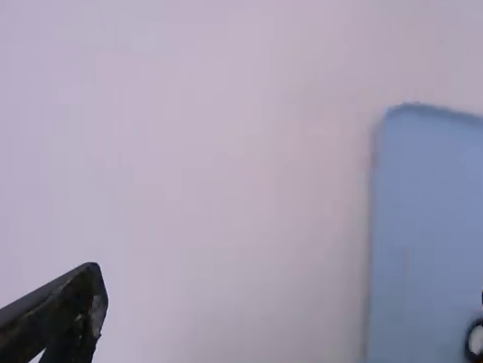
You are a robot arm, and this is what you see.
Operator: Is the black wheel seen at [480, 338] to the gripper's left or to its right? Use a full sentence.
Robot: To bring the tool in line with the black wheel seen at [480, 338], nudge it right.
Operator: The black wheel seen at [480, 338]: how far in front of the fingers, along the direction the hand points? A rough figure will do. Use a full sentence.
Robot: The remaining forward travel before the fingers are even with the black wheel seen at [480, 338] is 9 centimeters.
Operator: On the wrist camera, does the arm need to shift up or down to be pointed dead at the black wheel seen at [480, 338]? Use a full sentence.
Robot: For the jaws to point directly at the black wheel seen at [480, 338], the camera frame direction is down.
